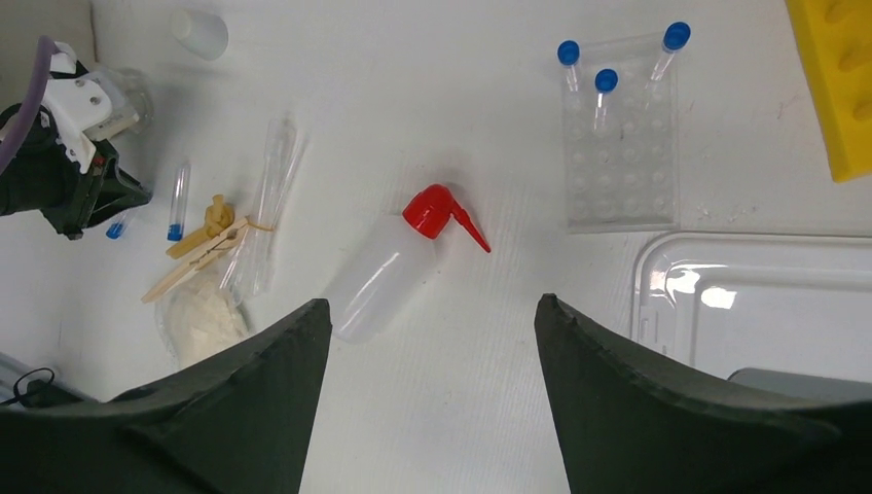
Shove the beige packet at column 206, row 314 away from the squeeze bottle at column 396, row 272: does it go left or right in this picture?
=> left
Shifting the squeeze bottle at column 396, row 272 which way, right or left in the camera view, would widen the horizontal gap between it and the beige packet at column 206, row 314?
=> right
